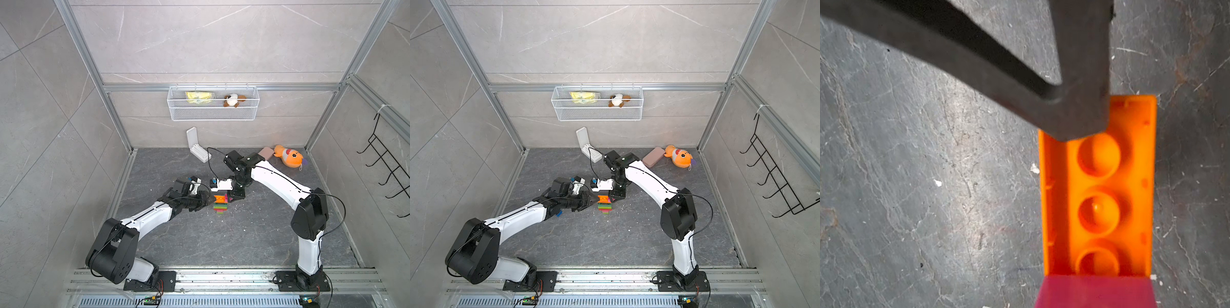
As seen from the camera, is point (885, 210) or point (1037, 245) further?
point (885, 210)

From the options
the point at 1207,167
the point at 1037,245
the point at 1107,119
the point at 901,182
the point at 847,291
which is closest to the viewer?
the point at 1107,119

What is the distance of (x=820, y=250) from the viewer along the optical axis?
28.5cm

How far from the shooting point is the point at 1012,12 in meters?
0.215

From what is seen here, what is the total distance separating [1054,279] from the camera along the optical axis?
91 millimetres

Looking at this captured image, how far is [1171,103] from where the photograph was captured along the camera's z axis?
0.632ft

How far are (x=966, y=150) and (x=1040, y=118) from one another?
0.165 metres

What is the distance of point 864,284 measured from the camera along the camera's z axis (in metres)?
0.280

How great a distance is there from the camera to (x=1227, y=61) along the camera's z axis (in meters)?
0.179

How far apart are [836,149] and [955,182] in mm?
89

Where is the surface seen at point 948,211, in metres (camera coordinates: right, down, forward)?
(-0.053, 0.040, 0.250)

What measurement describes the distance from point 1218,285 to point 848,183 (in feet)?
0.917

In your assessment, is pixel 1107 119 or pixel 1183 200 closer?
pixel 1107 119

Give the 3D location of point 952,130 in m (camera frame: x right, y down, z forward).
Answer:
(-0.047, -0.015, 0.239)

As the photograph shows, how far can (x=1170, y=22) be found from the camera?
0.186 meters

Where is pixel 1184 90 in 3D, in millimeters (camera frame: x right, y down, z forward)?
(104, -39, 189)

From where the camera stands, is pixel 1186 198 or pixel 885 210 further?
pixel 885 210

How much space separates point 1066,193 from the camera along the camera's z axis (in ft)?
0.312

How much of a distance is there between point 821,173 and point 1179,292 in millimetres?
275

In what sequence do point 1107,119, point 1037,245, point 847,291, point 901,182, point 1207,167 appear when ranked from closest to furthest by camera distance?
point 1107,119
point 1207,167
point 1037,245
point 901,182
point 847,291

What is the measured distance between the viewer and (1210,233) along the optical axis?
7.71 inches

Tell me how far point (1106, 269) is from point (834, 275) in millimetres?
261

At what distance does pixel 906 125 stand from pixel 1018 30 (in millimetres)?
101
